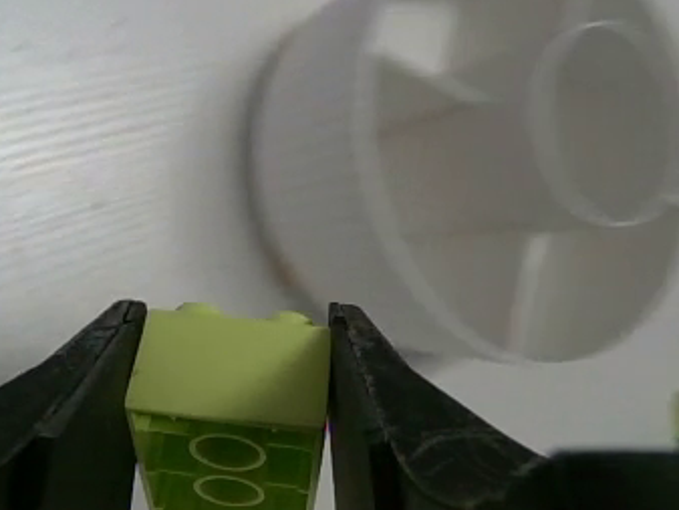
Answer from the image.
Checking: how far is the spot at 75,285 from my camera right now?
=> 27.0 cm
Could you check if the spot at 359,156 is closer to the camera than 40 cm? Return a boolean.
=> true
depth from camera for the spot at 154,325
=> 14.1 cm
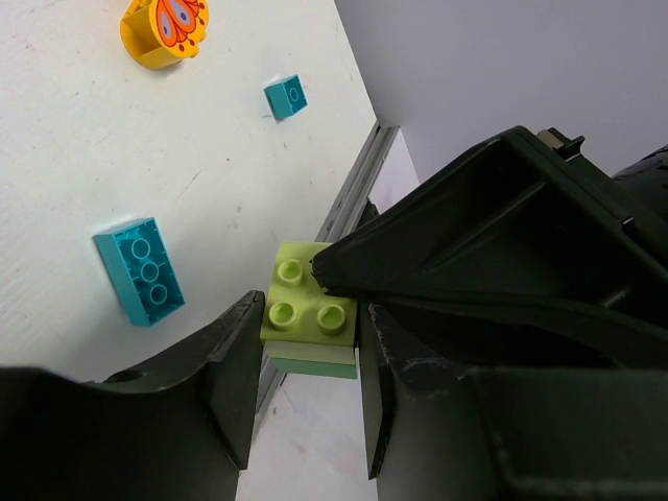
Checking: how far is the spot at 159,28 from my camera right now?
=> 26.0 cm
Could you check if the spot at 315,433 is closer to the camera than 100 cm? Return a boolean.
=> true
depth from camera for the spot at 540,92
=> 57.9 cm
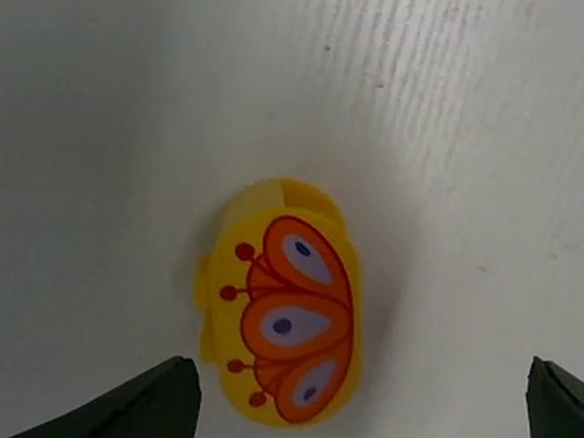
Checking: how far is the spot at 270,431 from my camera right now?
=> 22.4 cm
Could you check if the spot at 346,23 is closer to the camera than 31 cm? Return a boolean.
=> true
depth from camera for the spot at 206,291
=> 18.0 cm
